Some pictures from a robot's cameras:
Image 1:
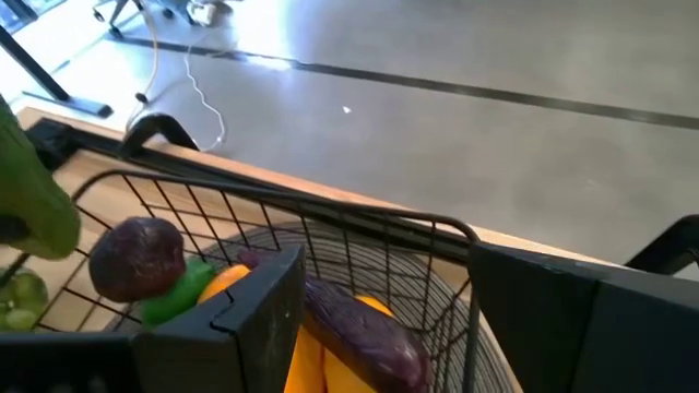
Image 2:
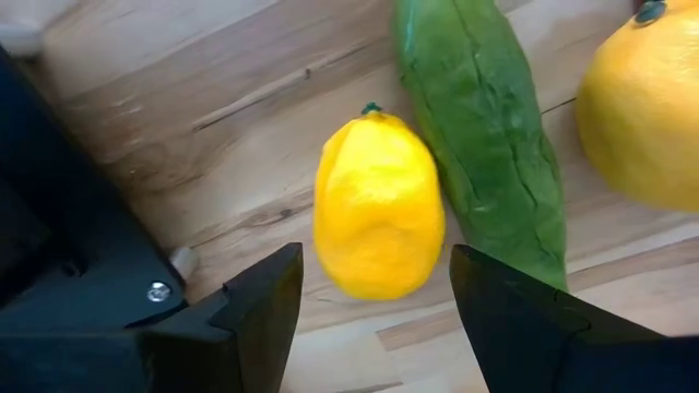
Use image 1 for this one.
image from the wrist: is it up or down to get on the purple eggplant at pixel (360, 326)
down
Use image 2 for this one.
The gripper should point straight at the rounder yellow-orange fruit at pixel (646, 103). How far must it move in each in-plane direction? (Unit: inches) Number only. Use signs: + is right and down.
[+2.8, -1.9]
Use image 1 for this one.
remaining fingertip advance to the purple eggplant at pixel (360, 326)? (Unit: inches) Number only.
3.0
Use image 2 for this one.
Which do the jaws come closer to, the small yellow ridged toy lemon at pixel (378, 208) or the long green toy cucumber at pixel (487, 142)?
small yellow ridged toy lemon
